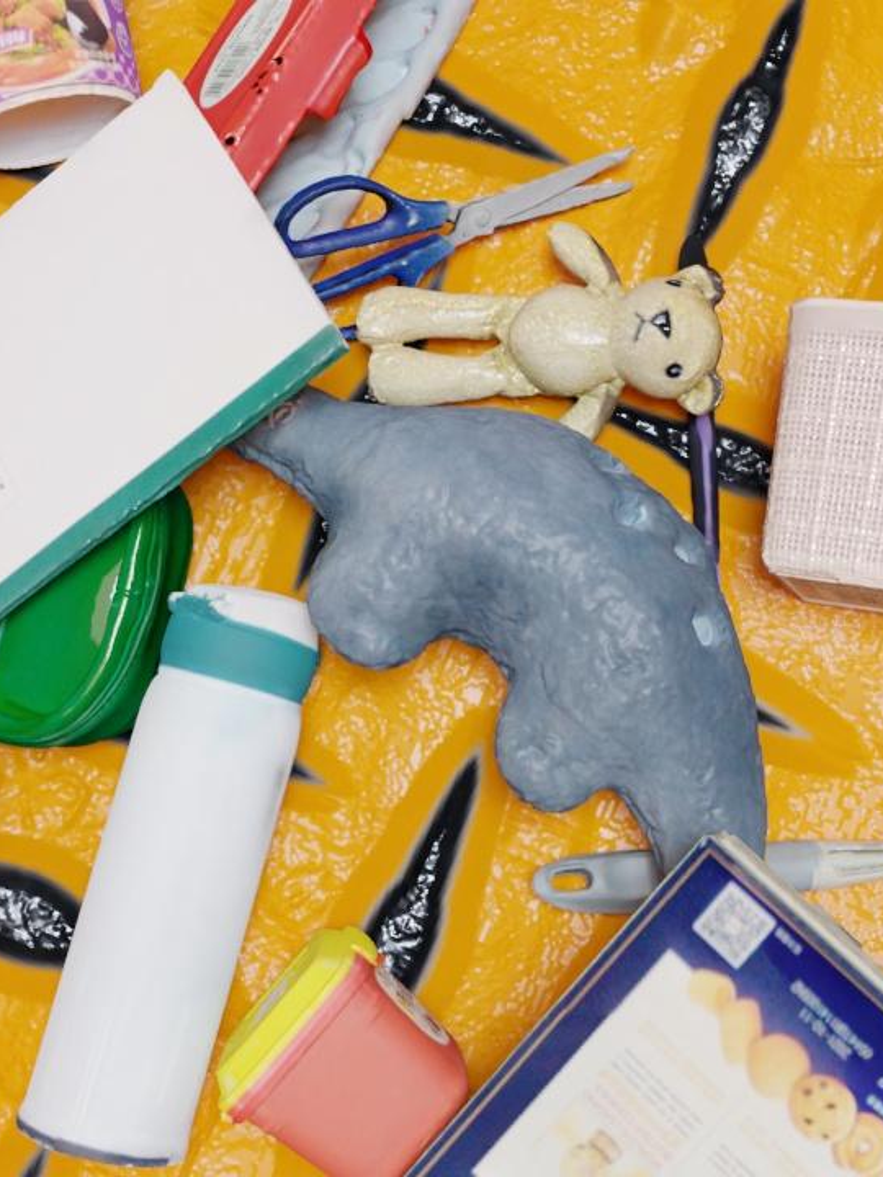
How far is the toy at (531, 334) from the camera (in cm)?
63.6
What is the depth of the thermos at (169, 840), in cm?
60.0
